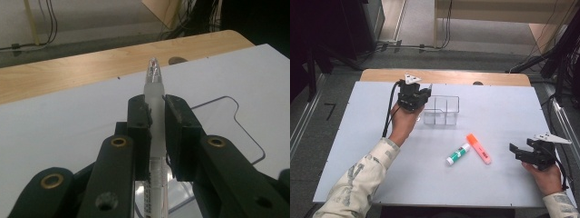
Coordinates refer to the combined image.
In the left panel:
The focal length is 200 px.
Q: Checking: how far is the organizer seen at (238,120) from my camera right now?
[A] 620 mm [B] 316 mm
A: B
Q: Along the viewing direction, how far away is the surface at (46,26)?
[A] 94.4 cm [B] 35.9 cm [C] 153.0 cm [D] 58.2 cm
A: C
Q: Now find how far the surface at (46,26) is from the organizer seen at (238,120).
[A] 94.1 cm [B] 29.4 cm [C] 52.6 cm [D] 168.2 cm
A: D
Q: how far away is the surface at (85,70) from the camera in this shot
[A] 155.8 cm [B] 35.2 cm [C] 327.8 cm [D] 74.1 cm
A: B
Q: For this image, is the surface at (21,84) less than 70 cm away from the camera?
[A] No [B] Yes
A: B
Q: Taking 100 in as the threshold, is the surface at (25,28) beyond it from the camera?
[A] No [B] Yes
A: A
